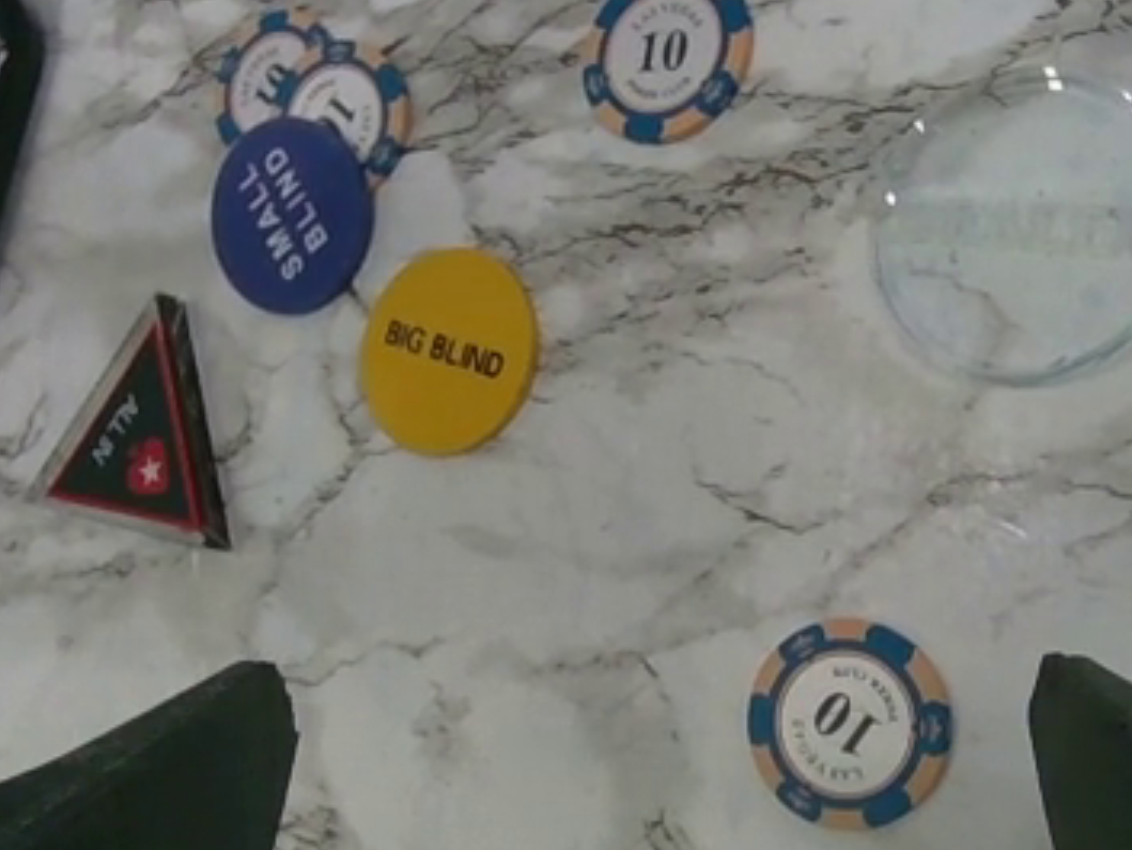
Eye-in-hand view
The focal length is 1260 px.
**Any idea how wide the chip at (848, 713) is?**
0.040m

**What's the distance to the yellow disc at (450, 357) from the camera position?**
0.286m

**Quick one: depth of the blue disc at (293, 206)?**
0.306m

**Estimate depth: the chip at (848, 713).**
0.240m

